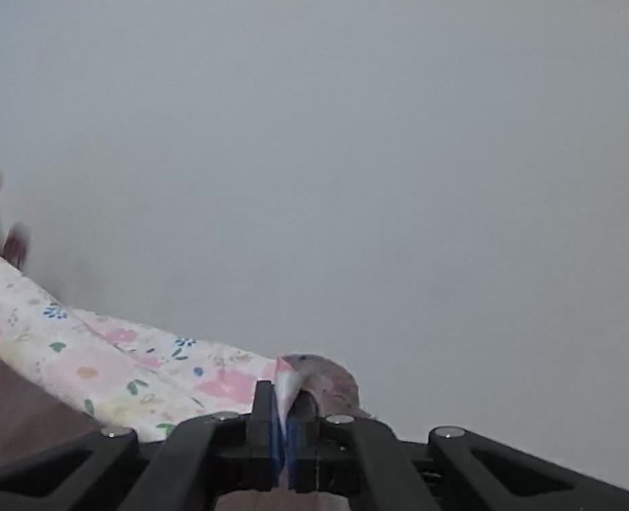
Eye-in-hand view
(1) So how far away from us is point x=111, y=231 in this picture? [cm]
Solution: 105.2 cm
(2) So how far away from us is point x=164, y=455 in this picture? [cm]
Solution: 8.4 cm
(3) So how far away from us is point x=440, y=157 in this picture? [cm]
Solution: 78.2 cm
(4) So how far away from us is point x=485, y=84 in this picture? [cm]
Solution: 75.6 cm
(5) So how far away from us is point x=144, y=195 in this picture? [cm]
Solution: 101.7 cm
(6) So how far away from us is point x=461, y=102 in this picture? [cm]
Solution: 77.2 cm
